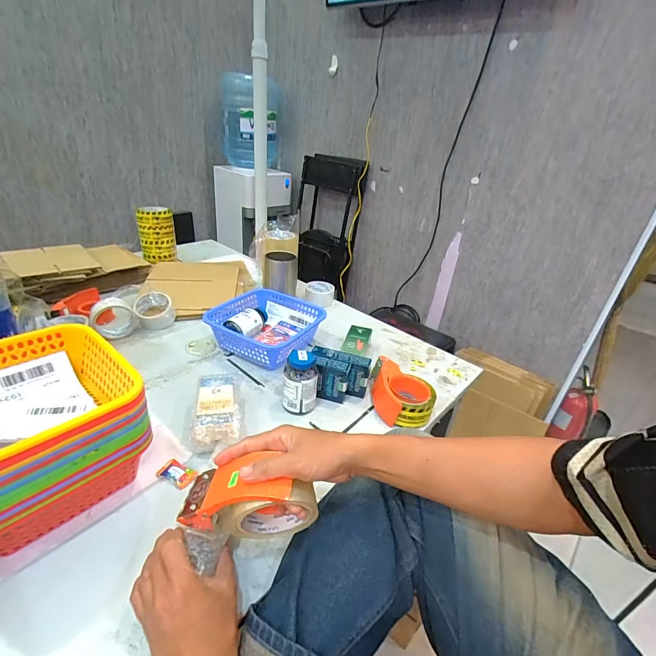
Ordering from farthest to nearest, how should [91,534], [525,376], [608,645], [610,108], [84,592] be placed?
[525,376]
[610,108]
[91,534]
[84,592]
[608,645]

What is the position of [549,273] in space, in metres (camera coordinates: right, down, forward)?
(0.800, -0.198, 1.304)

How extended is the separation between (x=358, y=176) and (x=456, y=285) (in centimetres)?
65.0

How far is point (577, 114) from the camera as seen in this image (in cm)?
114.8

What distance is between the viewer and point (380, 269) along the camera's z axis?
180.6 cm

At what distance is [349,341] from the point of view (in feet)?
2.748

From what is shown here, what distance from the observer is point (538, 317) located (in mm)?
1379

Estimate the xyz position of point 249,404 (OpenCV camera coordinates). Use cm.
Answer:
(-15.1, 14.8, 69.5)

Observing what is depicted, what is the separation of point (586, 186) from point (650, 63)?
338 millimetres

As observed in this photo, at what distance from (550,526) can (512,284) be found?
120.4 centimetres

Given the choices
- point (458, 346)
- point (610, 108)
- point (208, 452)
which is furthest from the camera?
point (458, 346)

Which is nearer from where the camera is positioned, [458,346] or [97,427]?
[97,427]

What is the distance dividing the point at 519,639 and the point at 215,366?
65.0 centimetres

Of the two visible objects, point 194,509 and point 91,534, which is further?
point 91,534

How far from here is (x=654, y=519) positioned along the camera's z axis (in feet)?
0.955

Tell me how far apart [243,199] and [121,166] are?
1.811ft

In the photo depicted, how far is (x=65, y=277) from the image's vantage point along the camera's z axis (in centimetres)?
92.2

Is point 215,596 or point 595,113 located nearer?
point 215,596

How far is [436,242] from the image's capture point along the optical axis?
1552mm

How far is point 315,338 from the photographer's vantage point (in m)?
0.911

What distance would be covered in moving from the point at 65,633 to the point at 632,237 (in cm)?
155.6

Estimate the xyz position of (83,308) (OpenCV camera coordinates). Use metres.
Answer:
(-0.603, -0.048, 0.889)

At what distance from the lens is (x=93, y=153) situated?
153.2cm
